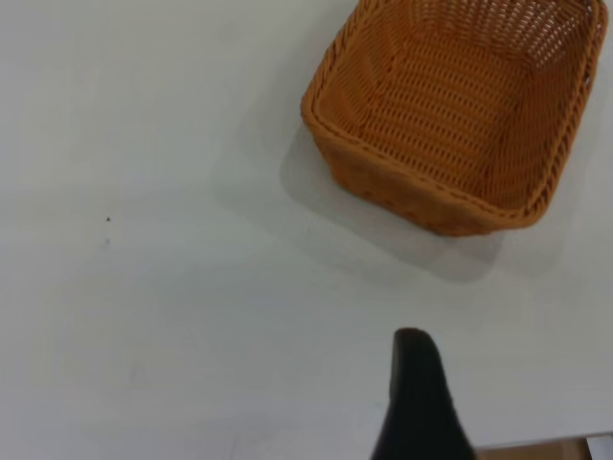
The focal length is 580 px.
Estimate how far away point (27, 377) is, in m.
0.417
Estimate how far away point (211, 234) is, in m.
0.486
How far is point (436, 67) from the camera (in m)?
0.583
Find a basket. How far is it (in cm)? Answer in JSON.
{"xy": [455, 110], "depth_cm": 56.4}
